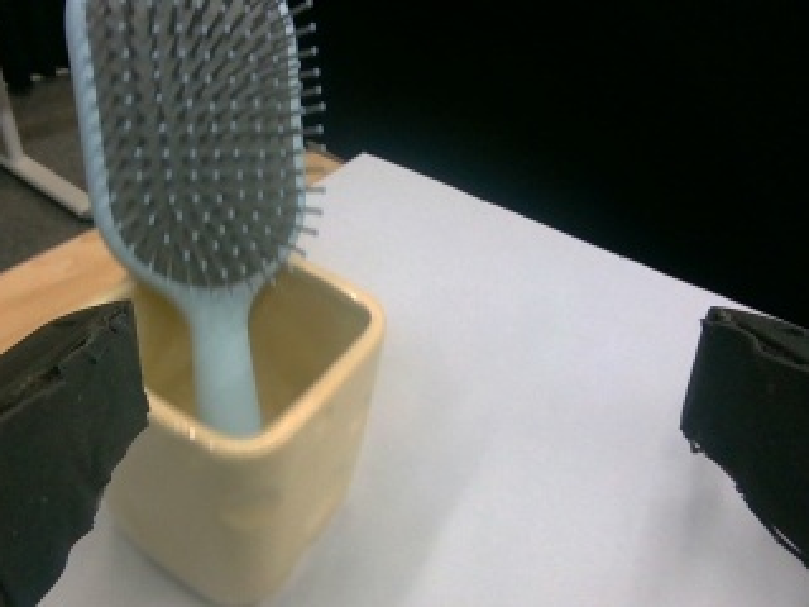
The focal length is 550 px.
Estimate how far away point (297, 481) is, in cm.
16.8
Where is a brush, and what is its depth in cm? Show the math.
Location: (195, 89)
Opposite edges: (96, 225), (304, 202)
Size in the image = √((304 - 96)² + (225 - 202)²) = 209 px
Real size ≈ 6.8 cm
Depth = focal length × real size / size in the image = 550 × 6.8 / 209 = 17.9 cm
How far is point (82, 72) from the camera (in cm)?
15.7
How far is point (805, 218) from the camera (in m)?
0.48
